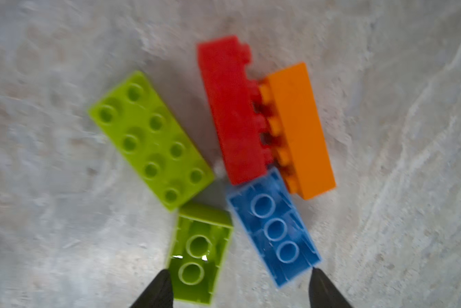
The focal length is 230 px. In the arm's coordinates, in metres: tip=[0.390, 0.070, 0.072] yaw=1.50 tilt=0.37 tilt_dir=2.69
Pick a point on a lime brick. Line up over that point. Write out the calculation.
Lime brick: pixel (131, 114)
Where the gripper would land: (229, 236)
Gap right in the picture ≈ -0.050 m
Gap up in the picture ≈ 0.063 m
Picture right, in the arm's axes = (cos(yaw), sin(yaw)) = (cos(1.50), sin(1.50)) = (0.071, 0.997)
Picture up, in the arm's axes = (-sin(yaw), cos(yaw)) = (-0.997, 0.071)
Move = gap right × picture right + gap up × picture up = -0.050 × (0.071, 0.997) + 0.063 × (-0.997, 0.071) = (-0.066, -0.045) m
New position = tip + move = (0.390, 0.070) + (-0.066, -0.045) = (0.324, 0.025) m
Length of the move = √((-0.066)² + (-0.045)²) = 0.080 m
Already lined up (within 0.02 m)? 0.080 ≥ 0.02, so no
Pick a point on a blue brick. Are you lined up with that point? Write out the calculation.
Blue brick: pixel (259, 201)
Where the gripper would land: (229, 236)
Gap right in the picture ≈ 0.018 m
Gap up in the picture ≈ 0.017 m
Picture right, in the arm's axes = (cos(yaw), sin(yaw)) = (cos(1.50), sin(1.50)) = (0.071, 0.997)
Picture up, in the arm's axes = (-sin(yaw), cos(yaw)) = (-0.997, 0.071)
Move = gap right × picture right + gap up × picture up = 0.018 × (0.071, 0.997) + 0.017 × (-0.997, 0.071) = (-0.016, 0.019) m
New position = tip + move = (0.390, 0.070) + (-0.016, 0.019) = (0.374, 0.089) m
Length of the move = √((-0.016)² + 0.019²) = 0.025 m
Lined up (within 0.02 m)? 0.025 ≥ 0.02, so no
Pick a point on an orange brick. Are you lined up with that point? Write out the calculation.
Orange brick: pixel (287, 95)
Where the gripper would land: (229, 236)
Gap right in the picture ≈ 0.027 m
Gap up in the picture ≈ 0.072 m
Picture right, in the arm's axes = (cos(yaw), sin(yaw)) = (cos(1.50), sin(1.50)) = (0.071, 0.997)
Picture up, in the arm's axes = (-sin(yaw), cos(yaw)) = (-0.997, 0.071)
Move = gap right × picture right + gap up × picture up = 0.027 × (0.071, 0.997) + 0.072 × (-0.997, 0.071) = (-0.070, 0.032) m
New position = tip + move = (0.390, 0.070) + (-0.070, 0.032) = (0.320, 0.102) m
Length of the move = √((-0.070)² + 0.032²) = 0.077 m
Lined up (within 0.02 m)? 0.077 ≥ 0.02, so no
